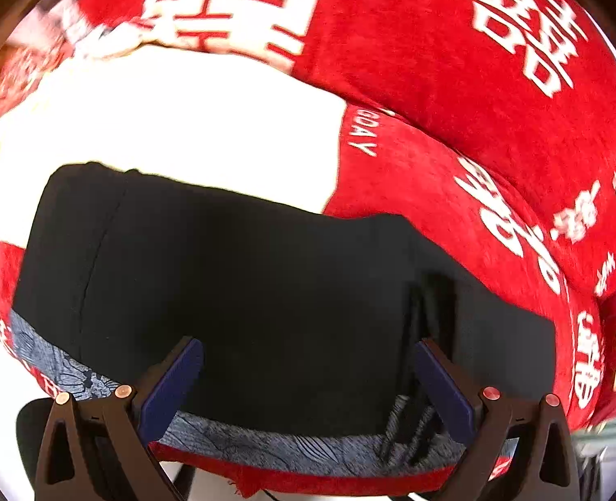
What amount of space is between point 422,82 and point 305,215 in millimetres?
300

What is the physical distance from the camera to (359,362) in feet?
0.52

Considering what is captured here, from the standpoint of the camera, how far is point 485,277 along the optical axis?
247 millimetres

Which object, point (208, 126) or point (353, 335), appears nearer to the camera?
point (353, 335)

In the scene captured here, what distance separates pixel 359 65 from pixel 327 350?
1.235 ft

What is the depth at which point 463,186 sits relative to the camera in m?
0.32

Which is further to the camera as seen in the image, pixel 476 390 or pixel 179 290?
pixel 179 290

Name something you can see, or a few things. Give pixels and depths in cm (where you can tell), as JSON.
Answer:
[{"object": "pants", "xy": [271, 281], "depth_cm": 16.5}, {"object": "red blanket", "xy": [487, 69]}]

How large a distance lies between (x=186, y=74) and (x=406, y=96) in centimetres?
32.2

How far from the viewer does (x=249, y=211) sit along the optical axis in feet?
0.58

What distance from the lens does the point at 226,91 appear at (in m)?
0.26

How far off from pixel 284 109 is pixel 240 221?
18.3cm

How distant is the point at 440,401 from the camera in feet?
0.24

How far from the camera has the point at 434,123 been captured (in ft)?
1.12

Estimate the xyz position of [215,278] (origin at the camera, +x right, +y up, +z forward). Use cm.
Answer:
(-6.0, -1.8, 15.5)

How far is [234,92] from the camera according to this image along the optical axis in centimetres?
25.9

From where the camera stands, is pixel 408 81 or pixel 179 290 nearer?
pixel 179 290

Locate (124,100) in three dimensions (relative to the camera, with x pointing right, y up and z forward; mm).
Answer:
(-226, 191, 207)
